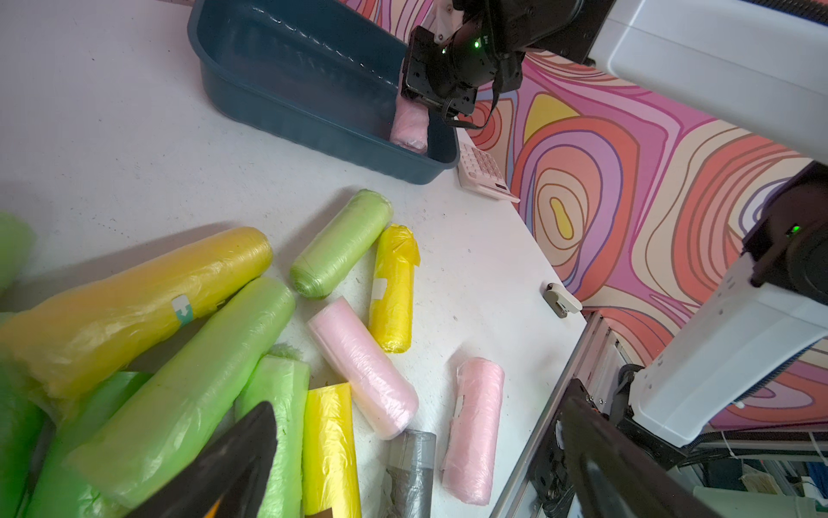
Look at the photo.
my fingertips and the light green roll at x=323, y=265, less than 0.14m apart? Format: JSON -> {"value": false}
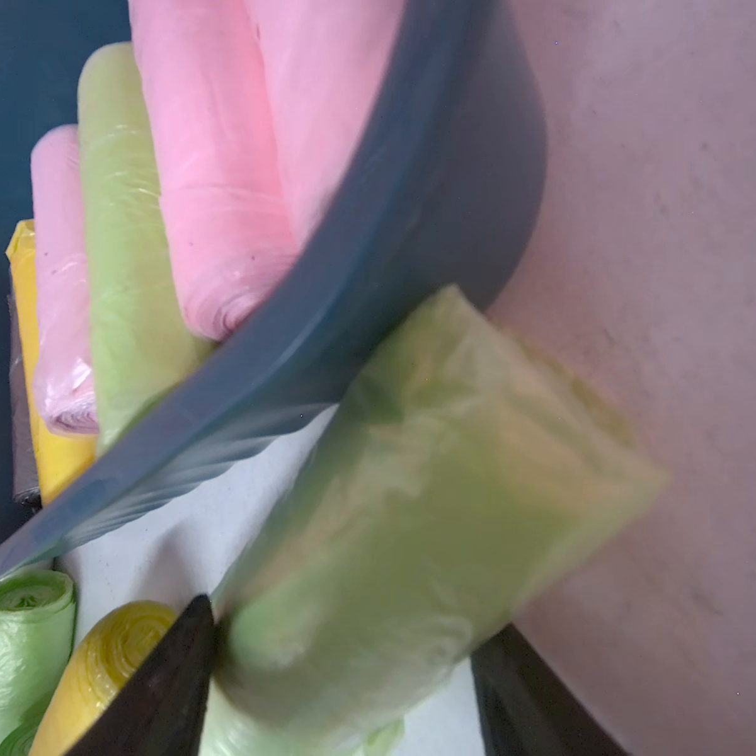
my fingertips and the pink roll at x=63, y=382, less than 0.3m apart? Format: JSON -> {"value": true}
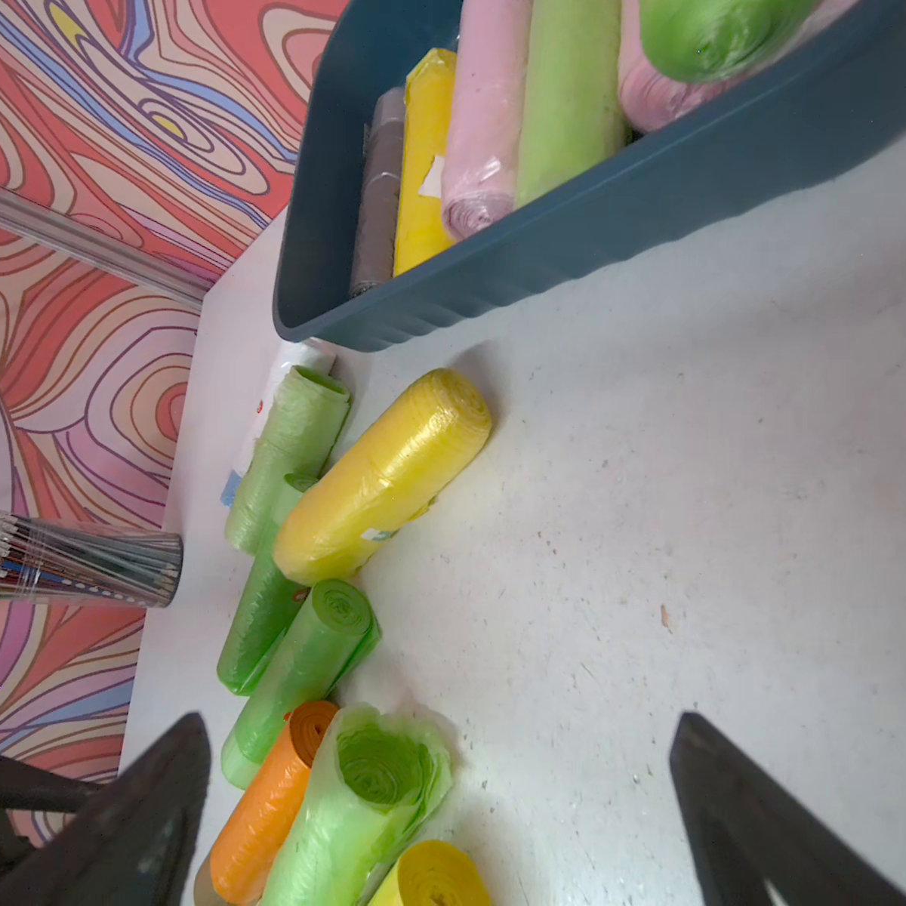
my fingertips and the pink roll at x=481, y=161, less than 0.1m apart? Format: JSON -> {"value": false}
